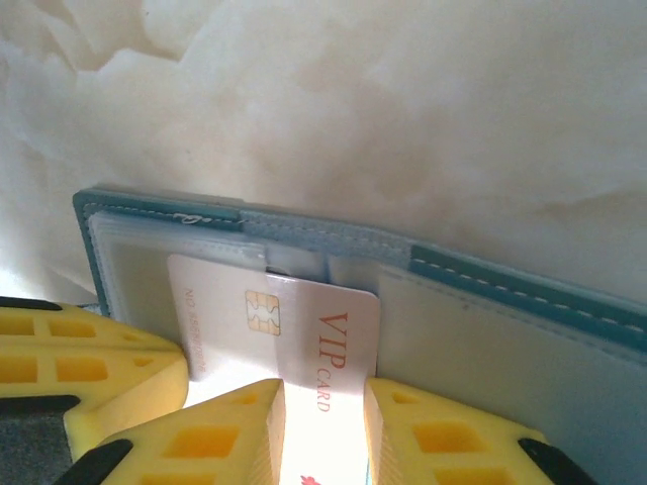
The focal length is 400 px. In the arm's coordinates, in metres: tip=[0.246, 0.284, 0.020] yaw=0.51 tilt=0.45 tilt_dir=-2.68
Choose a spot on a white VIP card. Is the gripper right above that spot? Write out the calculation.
White VIP card: at (255, 325)
Going straight down, the gripper lands at: (328, 393)
Error right in the picture ~ -0.019 m
Error up in the picture ~ 0.014 m
Picture right, in the arm's axes = (cos(yaw), sin(yaw)) = (cos(0.51), sin(0.51)) = (0.873, 0.488)
Picture up, in the arm's axes = (-sin(yaw), cos(yaw)) = (-0.488, 0.873)
Move = error right * picture right + error up * picture up = -0.019 * (0.873, 0.488) + 0.014 * (-0.488, 0.873) = (-0.023, 0.003) m
Goal = tip + move = (0.246, 0.284) + (-0.023, 0.003) = (0.223, 0.287) m
Length of the move = sqrt((-0.023)**2 + 0.003**2) = 0.023 m
Lined up (within 0.02 m)? 0.023 >= 0.02, so no
